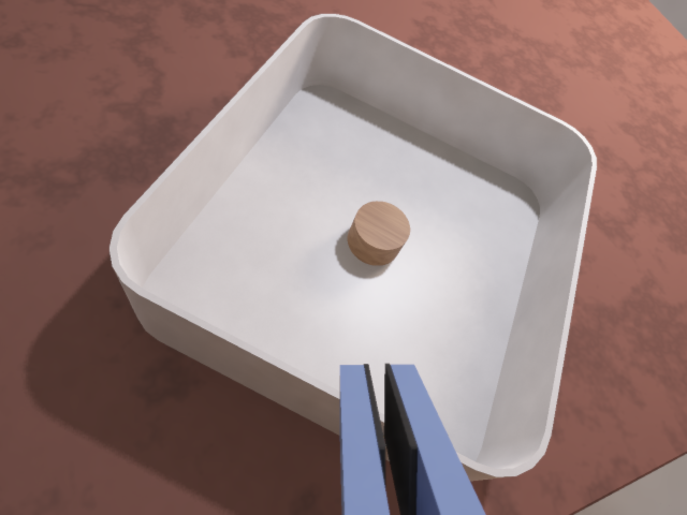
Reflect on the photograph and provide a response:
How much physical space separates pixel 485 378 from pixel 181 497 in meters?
0.219

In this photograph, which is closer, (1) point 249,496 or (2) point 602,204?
(1) point 249,496

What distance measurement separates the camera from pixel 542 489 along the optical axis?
309 millimetres

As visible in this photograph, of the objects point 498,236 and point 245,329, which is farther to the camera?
point 498,236

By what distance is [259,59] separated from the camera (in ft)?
1.485

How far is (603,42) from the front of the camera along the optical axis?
2.021 feet

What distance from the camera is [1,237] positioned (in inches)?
12.27

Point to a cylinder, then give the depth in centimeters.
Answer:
(378, 233), 34.6 centimeters

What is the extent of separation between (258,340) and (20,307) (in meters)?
0.154

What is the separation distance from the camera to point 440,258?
1.246 ft

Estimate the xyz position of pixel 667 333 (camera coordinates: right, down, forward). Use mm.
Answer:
(285, 67, 397)

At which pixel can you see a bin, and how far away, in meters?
(300,274), 0.344 meters

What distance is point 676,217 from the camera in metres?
0.475

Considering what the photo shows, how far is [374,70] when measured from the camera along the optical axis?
0.419 metres

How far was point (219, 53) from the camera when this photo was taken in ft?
1.460

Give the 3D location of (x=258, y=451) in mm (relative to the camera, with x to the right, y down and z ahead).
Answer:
(-53, 121, 282)

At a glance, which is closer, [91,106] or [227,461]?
[227,461]

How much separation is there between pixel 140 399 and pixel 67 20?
365mm

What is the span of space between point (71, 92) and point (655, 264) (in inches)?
21.82
